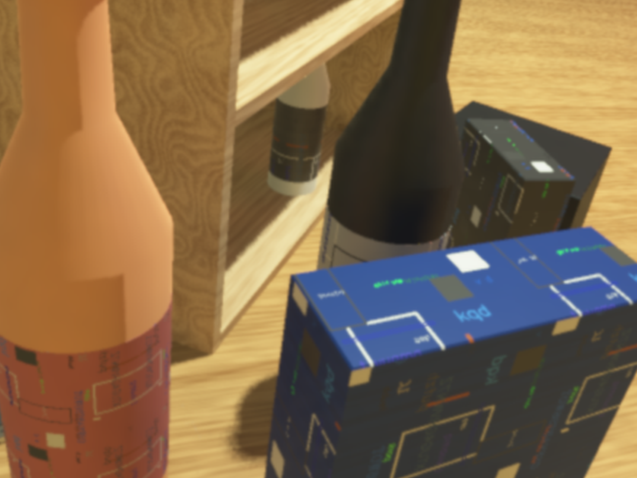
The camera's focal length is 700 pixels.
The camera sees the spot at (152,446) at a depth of 34.6 cm.
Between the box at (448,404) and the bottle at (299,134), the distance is 42.6 cm.
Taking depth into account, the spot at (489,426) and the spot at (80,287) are 17.5 cm apart.
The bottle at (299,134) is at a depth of 65.9 cm.
